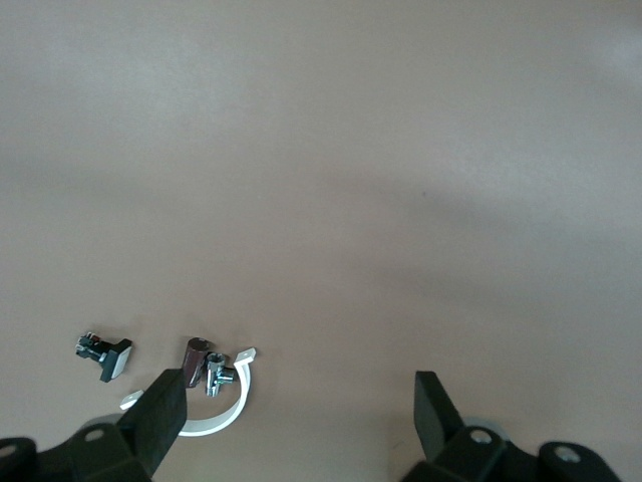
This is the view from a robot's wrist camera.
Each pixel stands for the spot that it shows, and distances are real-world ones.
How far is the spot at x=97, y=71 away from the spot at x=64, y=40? Just about 4.4 centimeters.
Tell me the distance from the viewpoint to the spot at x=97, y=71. The depth is 43.4 centimeters.
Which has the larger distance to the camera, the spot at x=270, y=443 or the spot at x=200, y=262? The farther one is the spot at x=270, y=443.
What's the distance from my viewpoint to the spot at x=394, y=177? Around 48.0 centimeters.
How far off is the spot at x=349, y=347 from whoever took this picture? The depth is 54.2 centimeters.
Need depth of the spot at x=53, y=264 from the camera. Close to 49.1 centimeters.
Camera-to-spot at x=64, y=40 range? Around 42.4 centimeters.
